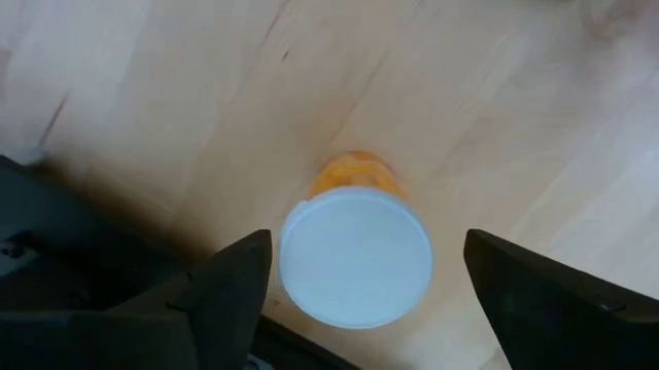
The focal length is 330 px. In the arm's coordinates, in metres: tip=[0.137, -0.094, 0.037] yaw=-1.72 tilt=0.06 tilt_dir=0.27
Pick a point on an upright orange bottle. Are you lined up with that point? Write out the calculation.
Upright orange bottle: at (355, 242)
Spot straight below the gripper: (363, 245)
Offset right in the image ≈ -0.003 m
Offset up in the image ≈ 0.010 m
Image right, in the arm's axes = (cos(yaw), sin(yaw)) = (cos(-1.72), sin(-1.72)) = (-0.149, -0.989)
Image up, in the arm's axes = (-sin(yaw), cos(yaw)) = (0.989, -0.149)
Move = offset right × image right + offset up × image up = -0.003 × (-0.149, -0.989) + 0.010 × (0.989, -0.149) = (0.010, 0.001) m
New position = tip + move = (0.137, -0.094) + (0.010, 0.001) = (0.147, -0.093) m
Length of the move = √(0.010² + 0.001²) = 0.010 m
Lined up (within 0.02 m)? 0.010 < 0.02, so yes
